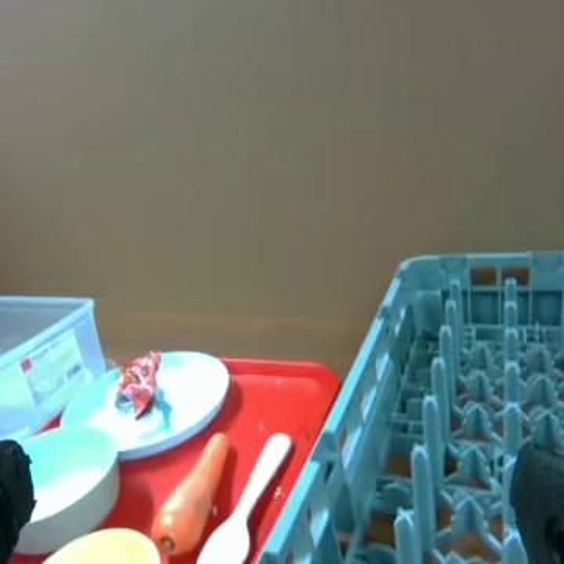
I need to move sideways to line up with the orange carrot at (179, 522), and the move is 67 millimetres to the left.
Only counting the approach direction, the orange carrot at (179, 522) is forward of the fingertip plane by 185 millimetres.
